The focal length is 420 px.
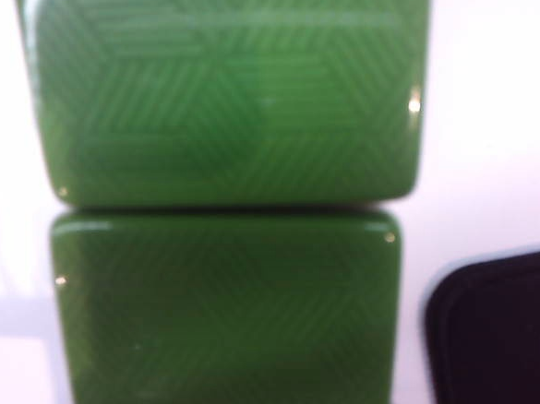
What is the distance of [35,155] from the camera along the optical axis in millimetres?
97

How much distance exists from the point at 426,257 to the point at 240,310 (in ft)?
0.193

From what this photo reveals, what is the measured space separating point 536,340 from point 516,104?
0.054 metres

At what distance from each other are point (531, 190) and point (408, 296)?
0.036 meters

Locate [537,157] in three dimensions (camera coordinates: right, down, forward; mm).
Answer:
(57, -10, 88)

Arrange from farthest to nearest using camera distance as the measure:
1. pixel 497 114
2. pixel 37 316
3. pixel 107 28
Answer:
pixel 37 316, pixel 497 114, pixel 107 28

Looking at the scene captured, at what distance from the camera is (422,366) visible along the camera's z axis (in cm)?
10.3

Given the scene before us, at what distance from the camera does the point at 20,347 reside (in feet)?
0.364

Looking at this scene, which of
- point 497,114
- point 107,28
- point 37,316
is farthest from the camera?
point 37,316

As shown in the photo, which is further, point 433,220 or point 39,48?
point 433,220

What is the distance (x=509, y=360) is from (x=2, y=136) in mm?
127

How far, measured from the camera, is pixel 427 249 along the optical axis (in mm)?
96

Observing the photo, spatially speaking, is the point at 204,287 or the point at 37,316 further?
the point at 37,316

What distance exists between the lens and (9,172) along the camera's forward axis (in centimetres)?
9.9

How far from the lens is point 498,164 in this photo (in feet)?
0.294

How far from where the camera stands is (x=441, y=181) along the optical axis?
91 millimetres

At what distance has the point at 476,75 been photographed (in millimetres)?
85

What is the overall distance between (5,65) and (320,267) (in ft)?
0.276

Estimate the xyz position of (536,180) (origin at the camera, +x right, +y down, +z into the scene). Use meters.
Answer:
(0.058, -0.005, 0.090)

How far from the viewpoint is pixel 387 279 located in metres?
0.051

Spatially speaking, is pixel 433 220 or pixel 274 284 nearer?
pixel 274 284

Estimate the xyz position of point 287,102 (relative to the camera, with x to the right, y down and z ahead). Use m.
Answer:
(0.002, -0.011, 0.045)

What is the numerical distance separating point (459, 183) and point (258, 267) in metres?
0.060
